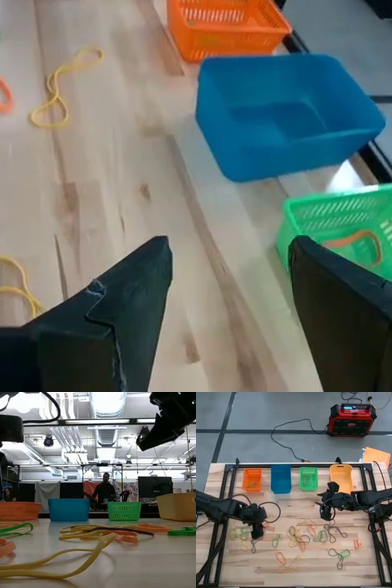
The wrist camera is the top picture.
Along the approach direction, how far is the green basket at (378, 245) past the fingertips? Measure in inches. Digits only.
8.5
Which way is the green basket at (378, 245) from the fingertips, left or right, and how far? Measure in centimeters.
right by 16.6
